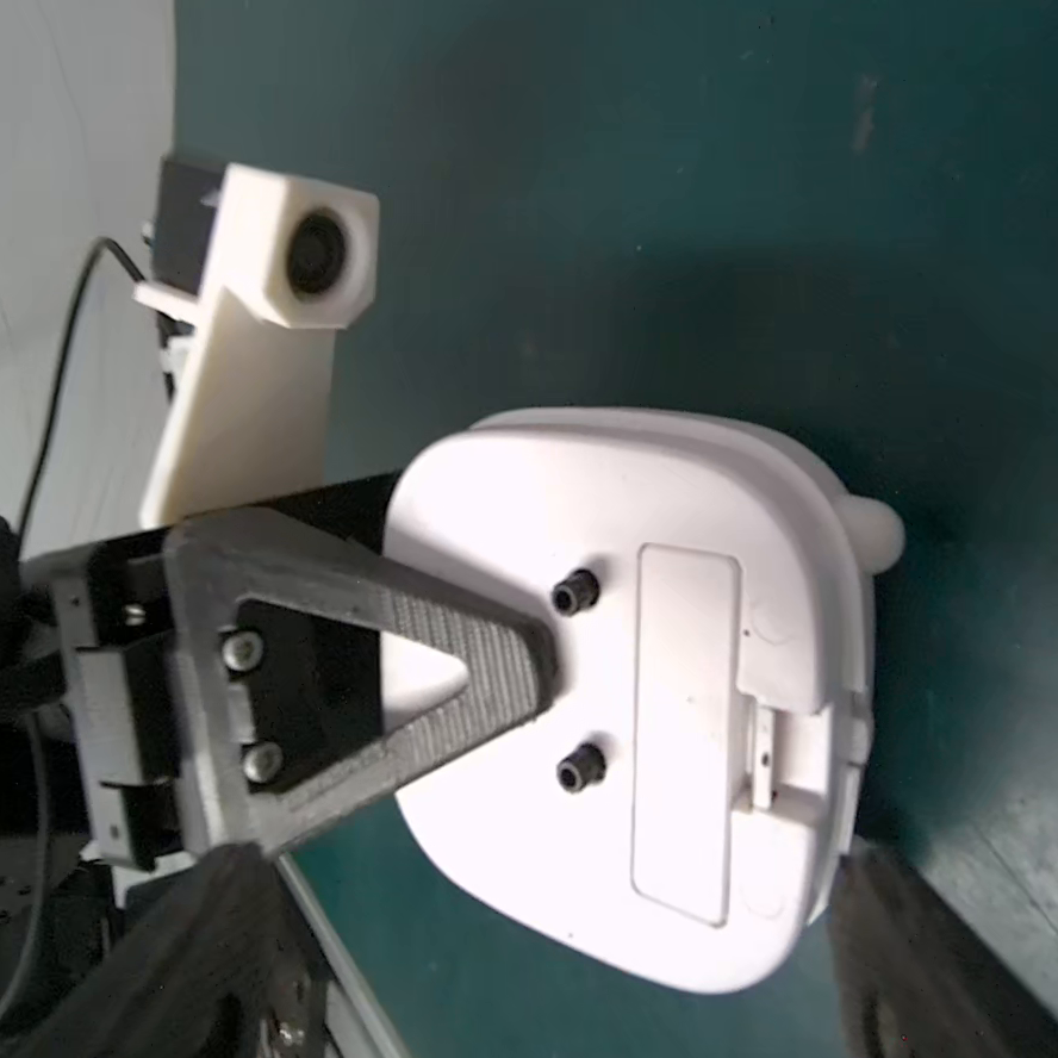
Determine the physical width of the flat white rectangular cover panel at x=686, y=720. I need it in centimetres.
About 1.7 cm across.
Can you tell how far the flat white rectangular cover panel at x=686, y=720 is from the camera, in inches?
Roughly 5.0 in.
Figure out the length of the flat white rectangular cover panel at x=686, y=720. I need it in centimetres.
I'd guess 5.6 cm.
